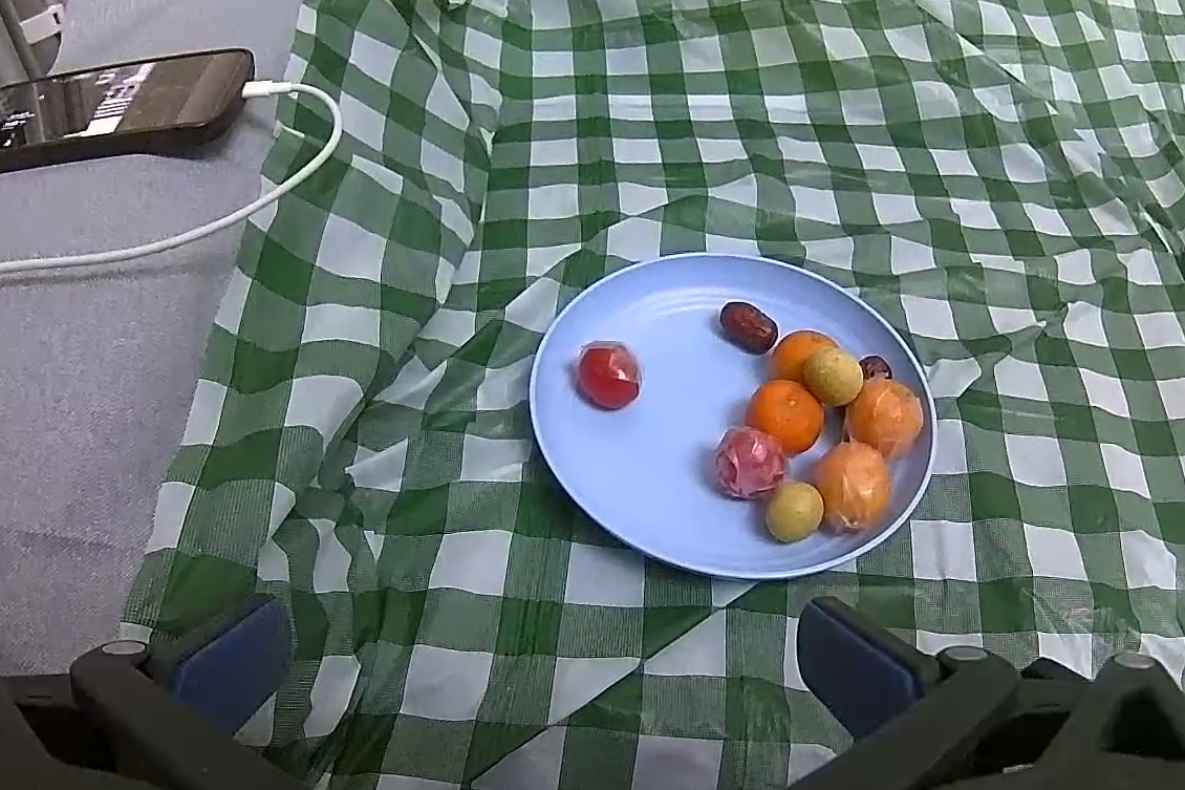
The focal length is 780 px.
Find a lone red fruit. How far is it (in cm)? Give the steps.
Position in the image: (610, 375)
Edges: (573, 376), (641, 376)
Apparent size = 641 - 573 = 68 px
Real size ~ 3.3 cm
Distance from the camera = focal length * real size / apparent size = 780 * 3.3 / 68 = 37.9 cm
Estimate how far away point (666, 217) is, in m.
0.474
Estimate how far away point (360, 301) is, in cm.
34.1
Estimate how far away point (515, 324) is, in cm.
41.7
